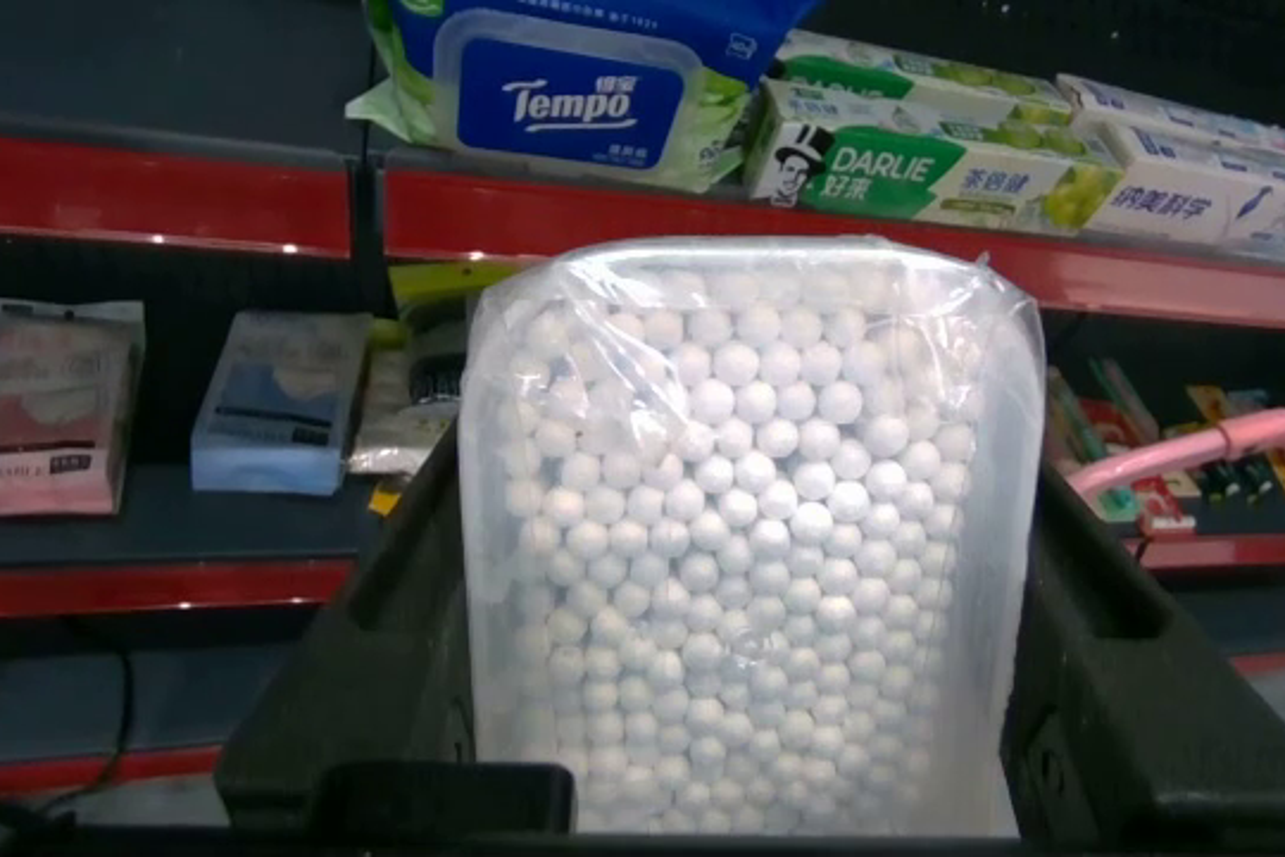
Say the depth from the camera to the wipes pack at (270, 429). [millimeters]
696 mm
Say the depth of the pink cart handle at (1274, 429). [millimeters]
516 mm
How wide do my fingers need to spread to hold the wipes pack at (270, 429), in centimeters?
11.9 cm
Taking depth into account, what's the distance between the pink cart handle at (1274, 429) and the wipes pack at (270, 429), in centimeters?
76.7 cm
